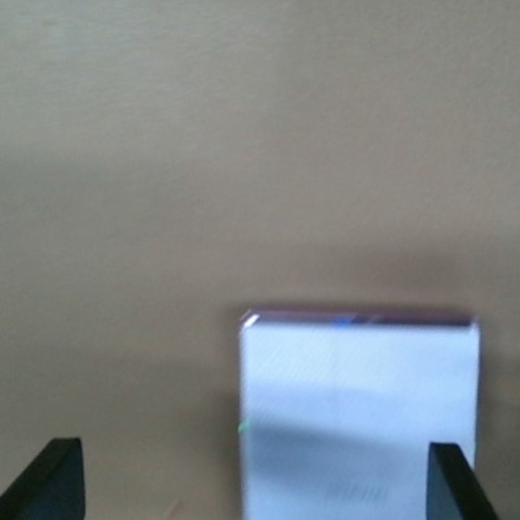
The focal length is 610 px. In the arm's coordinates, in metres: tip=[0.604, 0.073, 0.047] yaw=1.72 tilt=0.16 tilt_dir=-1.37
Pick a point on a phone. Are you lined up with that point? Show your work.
Phone: at (349, 391)
Where the gripper would land: (283, 410)
Gap right in the picture ≈ 0.020 m
Gap up in the picture ≈ 0.007 m
Picture right, in the arm's axes = (cos(yaw), sin(yaw)) = (cos(1.72), sin(1.72)) = (-0.149, 0.989)
Picture up, in the arm's axes = (-sin(yaw), cos(yaw)) = (-0.989, -0.149)
Move = gap right × picture right + gap up × picture up = 0.020 × (-0.149, 0.989) + 0.007 × (-0.989, -0.149) = (-0.010, 0.019) m
Target = tip + move = (0.604, 0.073) + (-0.010, 0.019) = (0.594, 0.092) m
Length of the move = √((-0.010)² + 0.019²) = 0.021 m
Lined up (within 0.02 m)? 0.021 ≥ 0.02, so no
